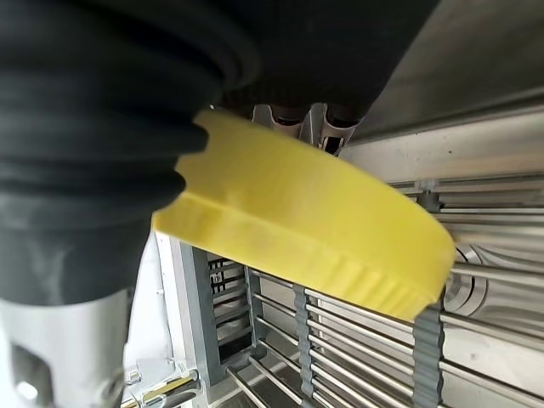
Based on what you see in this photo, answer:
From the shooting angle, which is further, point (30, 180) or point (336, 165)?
point (336, 165)

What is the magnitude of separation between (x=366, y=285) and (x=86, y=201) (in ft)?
0.330

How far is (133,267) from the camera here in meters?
0.072

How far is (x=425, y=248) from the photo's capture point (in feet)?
0.349

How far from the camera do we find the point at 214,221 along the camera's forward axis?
0.323 feet

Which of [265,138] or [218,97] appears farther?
[265,138]

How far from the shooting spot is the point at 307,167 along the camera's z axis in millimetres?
96

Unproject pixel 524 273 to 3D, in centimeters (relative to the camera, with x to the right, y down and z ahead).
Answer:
(11.7, 2.4, 11.7)

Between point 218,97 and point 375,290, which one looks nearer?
point 218,97

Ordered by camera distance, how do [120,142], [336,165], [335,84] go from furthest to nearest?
[336,165]
[335,84]
[120,142]

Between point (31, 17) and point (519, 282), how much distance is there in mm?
185

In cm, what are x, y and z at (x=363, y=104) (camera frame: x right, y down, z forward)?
(3.4, -3.6, 8.6)

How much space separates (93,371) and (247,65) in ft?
0.262

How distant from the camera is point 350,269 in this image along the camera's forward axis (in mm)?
106

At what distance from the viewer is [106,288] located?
6.3cm

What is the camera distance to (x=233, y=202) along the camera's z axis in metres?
0.093

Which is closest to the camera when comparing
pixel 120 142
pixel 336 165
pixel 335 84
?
pixel 120 142

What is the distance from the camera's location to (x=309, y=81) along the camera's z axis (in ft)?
0.239

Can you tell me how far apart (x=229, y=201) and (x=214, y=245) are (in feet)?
0.080

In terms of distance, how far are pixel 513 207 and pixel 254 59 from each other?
0.469ft

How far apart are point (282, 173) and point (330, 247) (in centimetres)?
3.4

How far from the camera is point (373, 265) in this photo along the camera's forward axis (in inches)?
4.15

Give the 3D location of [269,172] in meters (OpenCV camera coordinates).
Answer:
(0.004, -0.016, 0.092)
